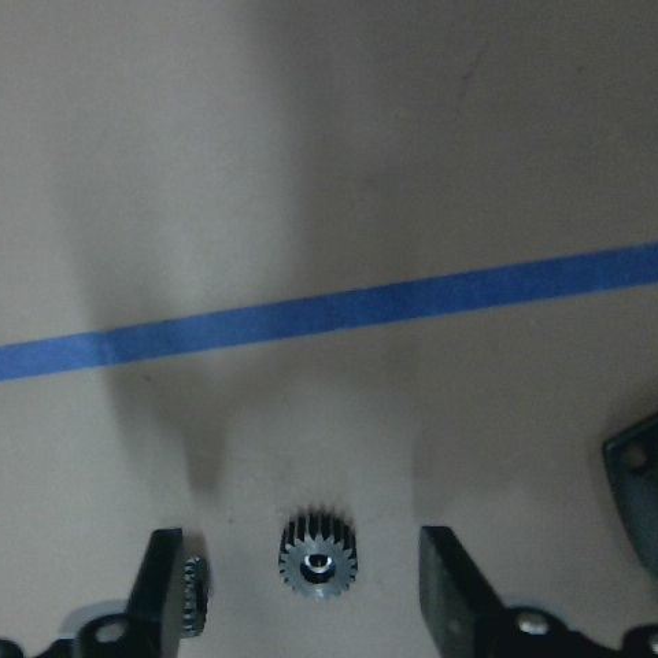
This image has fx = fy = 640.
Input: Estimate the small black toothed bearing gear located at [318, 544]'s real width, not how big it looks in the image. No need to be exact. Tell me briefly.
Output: Approximately 2 centimetres.
